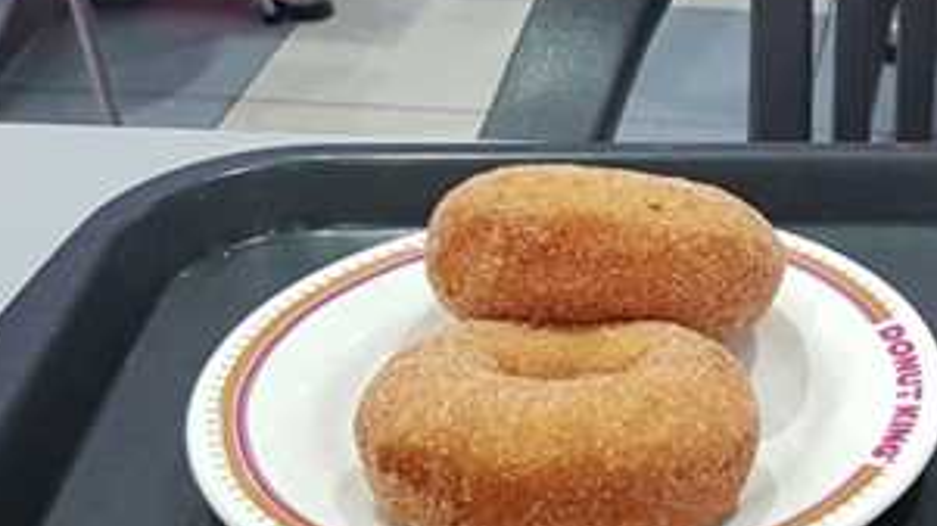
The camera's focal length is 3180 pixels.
depth reading for the plate with donut at 565,403: 59.1 centimeters
